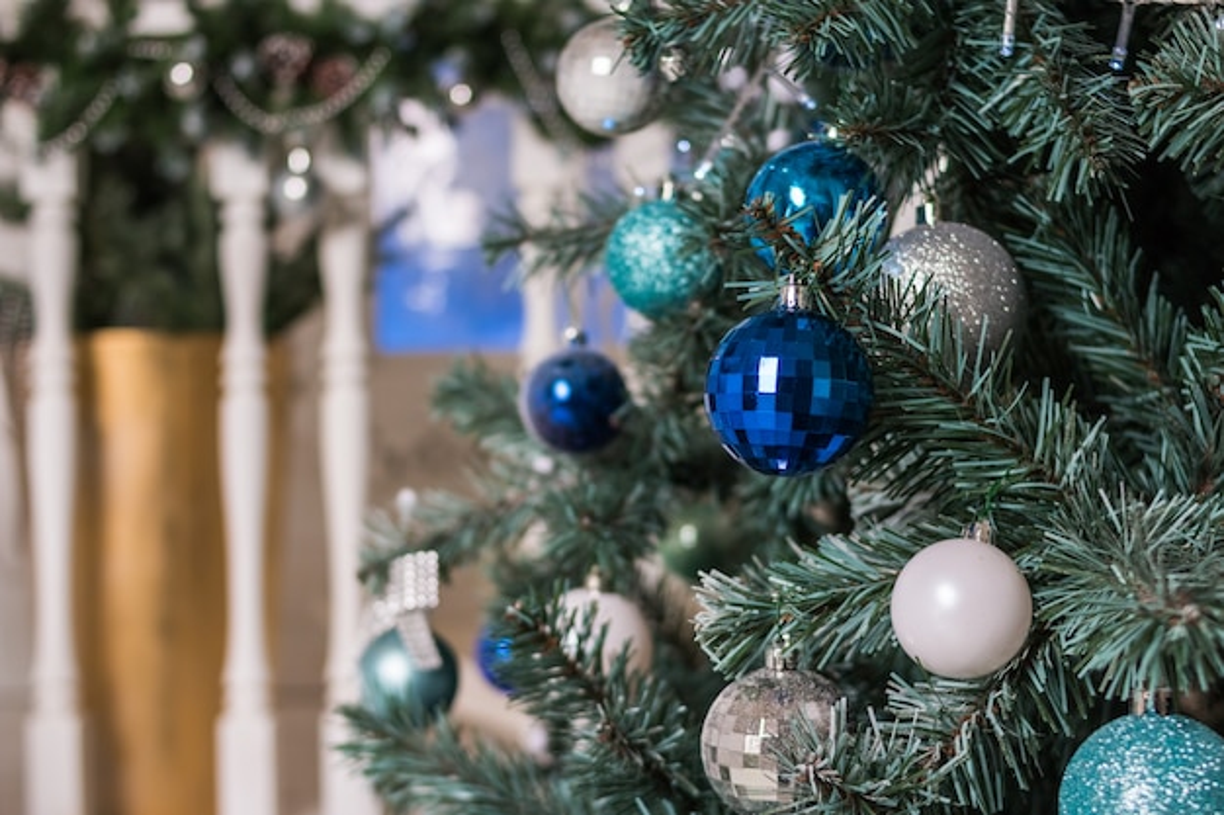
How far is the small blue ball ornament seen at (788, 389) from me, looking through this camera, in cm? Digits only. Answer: 86.2
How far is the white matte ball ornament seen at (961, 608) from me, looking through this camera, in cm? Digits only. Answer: 83.6
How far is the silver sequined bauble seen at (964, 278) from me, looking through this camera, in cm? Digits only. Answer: 92.9
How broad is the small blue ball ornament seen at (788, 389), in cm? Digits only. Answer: 6.5
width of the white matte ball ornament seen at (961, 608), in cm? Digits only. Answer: 5.3
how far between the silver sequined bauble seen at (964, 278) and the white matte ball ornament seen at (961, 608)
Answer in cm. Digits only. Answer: 15.9
